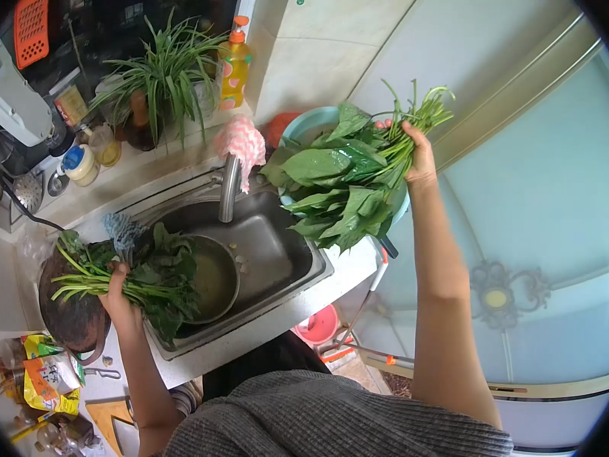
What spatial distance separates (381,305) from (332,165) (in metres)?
0.843

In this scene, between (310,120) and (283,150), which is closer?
(283,150)

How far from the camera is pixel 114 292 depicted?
0.807ft

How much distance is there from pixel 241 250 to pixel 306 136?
0.494m

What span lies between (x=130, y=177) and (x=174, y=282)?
1.187 ft

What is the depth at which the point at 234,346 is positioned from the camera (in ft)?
1.822

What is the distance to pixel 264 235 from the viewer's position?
867 mm

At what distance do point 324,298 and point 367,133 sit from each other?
49.8 cm

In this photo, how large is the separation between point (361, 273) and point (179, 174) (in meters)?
0.648

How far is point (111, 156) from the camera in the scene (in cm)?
39.7

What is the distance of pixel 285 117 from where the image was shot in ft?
2.093

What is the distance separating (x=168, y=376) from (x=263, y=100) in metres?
0.784

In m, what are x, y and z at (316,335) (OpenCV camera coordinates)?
(0.074, 0.634, 1.294)

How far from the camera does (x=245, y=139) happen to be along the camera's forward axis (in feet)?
1.066

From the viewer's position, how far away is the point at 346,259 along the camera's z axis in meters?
0.750

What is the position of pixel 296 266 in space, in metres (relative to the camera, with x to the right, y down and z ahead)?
(-0.029, 0.138, 0.845)

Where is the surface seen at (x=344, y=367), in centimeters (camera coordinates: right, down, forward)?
(26.9, 90.5, 131.9)

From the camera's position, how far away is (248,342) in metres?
0.574

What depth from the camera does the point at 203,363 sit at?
20.10 inches
